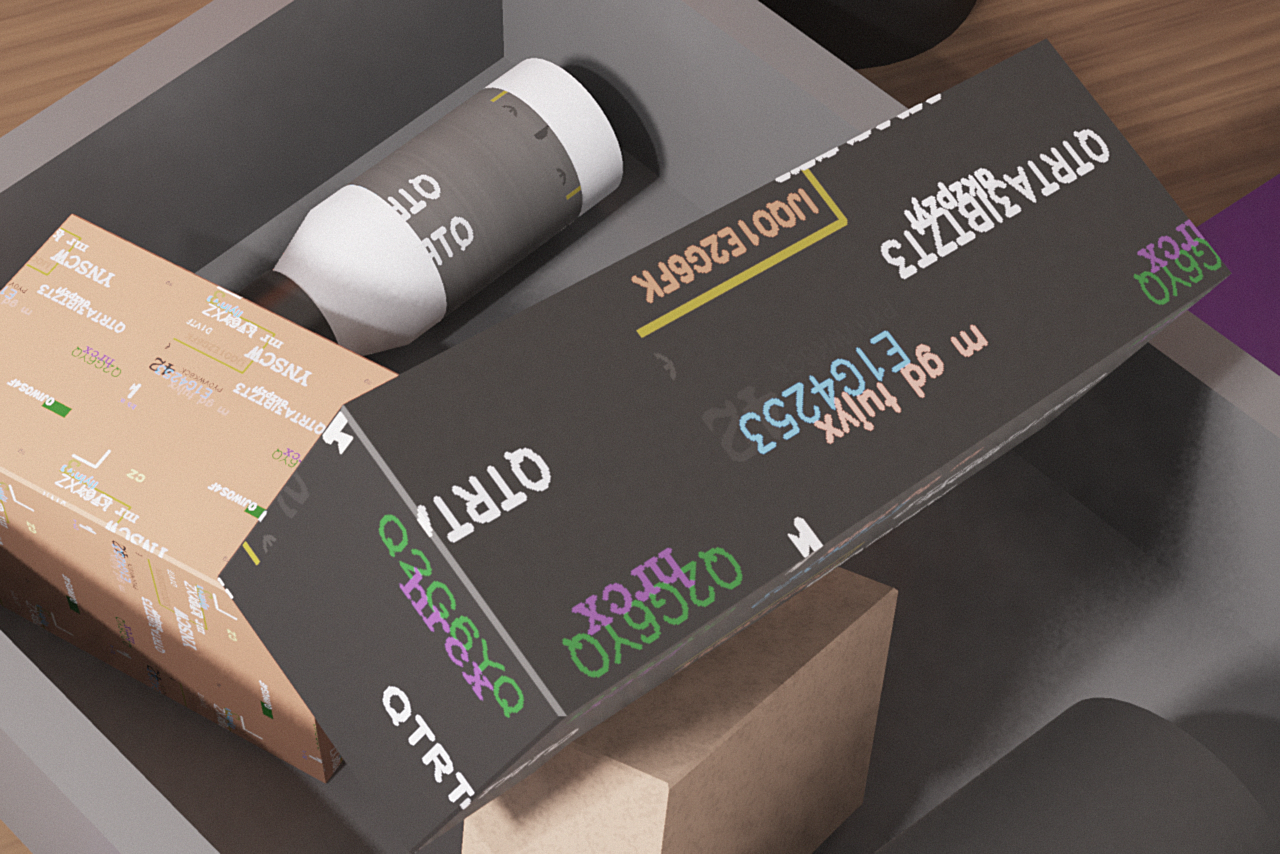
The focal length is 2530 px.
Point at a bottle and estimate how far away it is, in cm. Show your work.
Pixel: (446, 212)
Opposite edges: (386, 157), (481, 288)
Span in pixels = sqrt((481 - 386)^2 + (288 - 157)^2) = 162 px
Real span: about 4.1 cm
Depth = focal length * real span / span in pixels = 2530 * 4.1 / 162 = 64.0 cm
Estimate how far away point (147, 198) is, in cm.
63.9
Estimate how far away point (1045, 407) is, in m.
0.532
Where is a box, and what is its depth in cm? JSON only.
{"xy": [721, 744], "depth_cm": 49.4}
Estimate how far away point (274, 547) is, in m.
0.463
